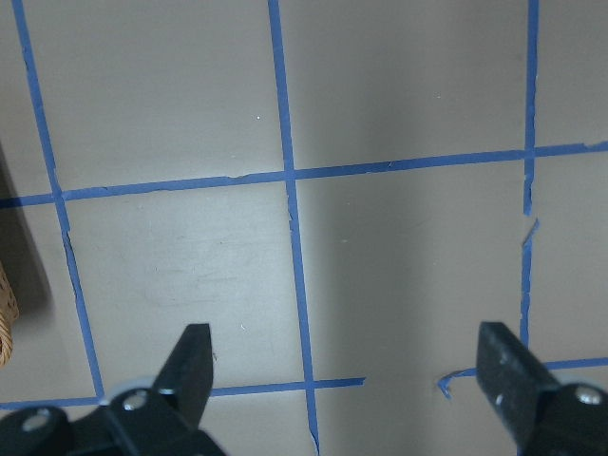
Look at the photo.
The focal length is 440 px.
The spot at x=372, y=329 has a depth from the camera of nineteen inches.
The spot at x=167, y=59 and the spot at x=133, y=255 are eight inches apart.
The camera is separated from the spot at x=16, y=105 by seventeen inches.
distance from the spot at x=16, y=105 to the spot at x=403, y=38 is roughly fifteen inches
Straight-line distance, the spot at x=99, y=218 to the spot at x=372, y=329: twelve inches.
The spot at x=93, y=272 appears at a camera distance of nineteen inches.
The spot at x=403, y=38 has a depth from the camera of seventeen inches.
